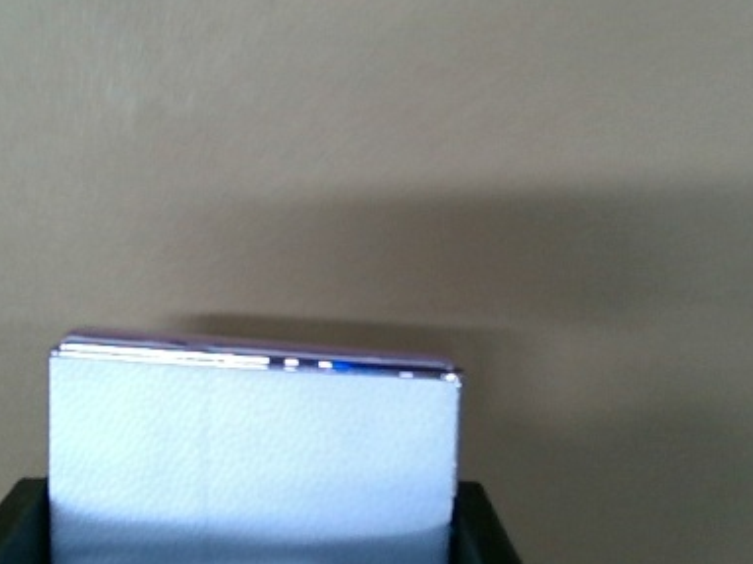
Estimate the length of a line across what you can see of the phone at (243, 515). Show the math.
Actual size ≈ 7.1 cm
Edges: (52, 515), (449, 515)
Apparent size = 449 - 52 = 397 px
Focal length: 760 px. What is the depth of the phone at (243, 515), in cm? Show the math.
Distance from the camera = focal length × actual size / apparent size = 760 × 7.1 / 397 = 13.6 cm
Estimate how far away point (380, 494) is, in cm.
13.1
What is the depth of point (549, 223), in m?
0.172
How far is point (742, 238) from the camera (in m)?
0.169
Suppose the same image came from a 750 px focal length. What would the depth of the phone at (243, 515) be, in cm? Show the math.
Distance from the camera = focal length × actual size / apparent size = 750 × 7.1 / 397 = 13.4 cm
